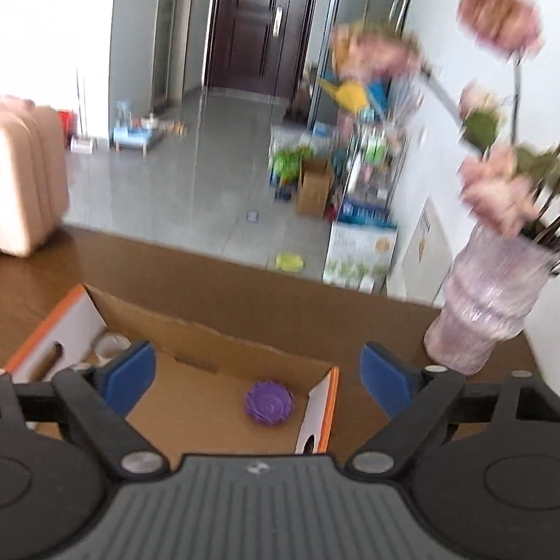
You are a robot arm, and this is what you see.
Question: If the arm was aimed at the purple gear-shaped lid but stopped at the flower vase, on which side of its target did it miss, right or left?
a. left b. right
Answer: b.

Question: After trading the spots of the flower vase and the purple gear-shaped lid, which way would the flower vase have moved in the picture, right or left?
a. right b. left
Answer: b.

